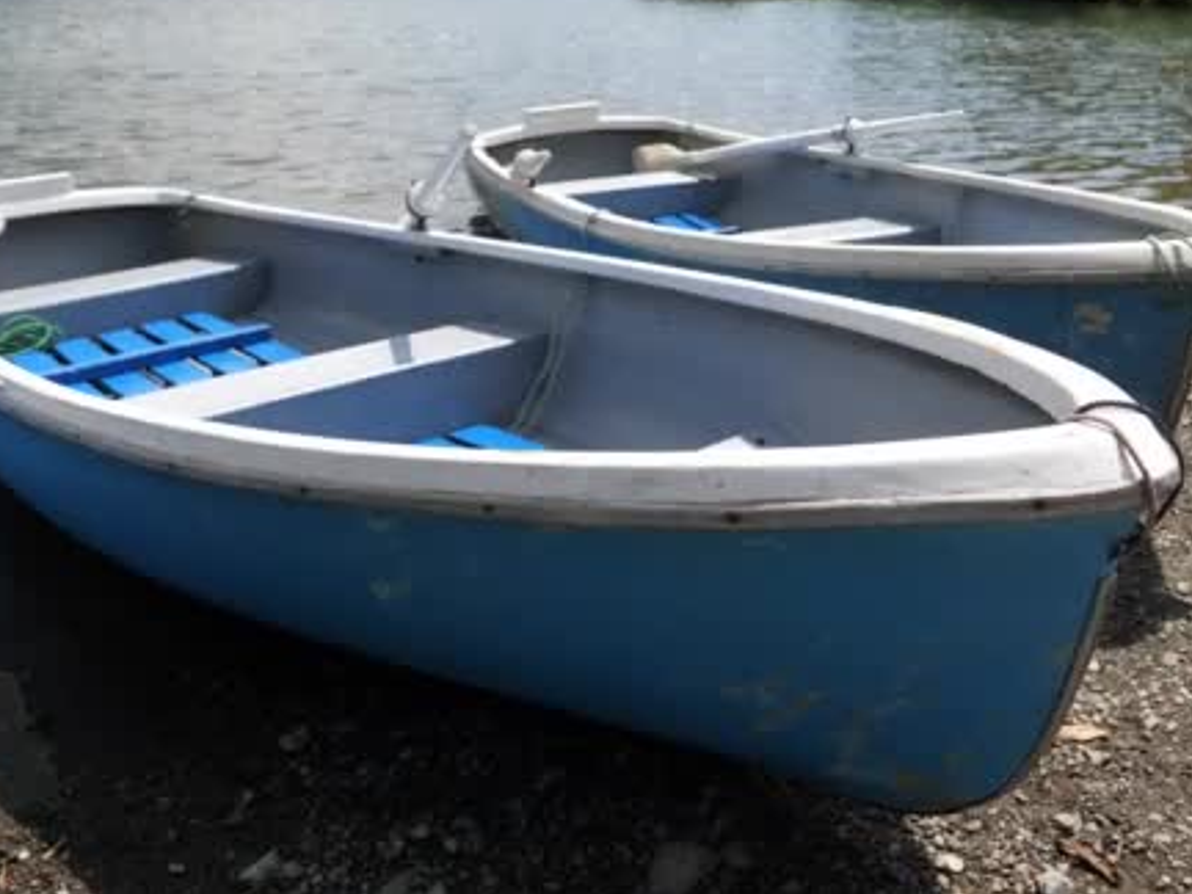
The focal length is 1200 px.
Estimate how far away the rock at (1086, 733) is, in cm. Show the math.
Opposite edges: (1059, 731), (1109, 735)
Actual size ≈ 17.8 cm
Size in pixels = √((1109 − 1059)² + (735 − 731)²) = 50 px
Depth = focal length × actual size ÷ size in pixels = 1200 × 17.8 ÷ 50 = 427.2 cm
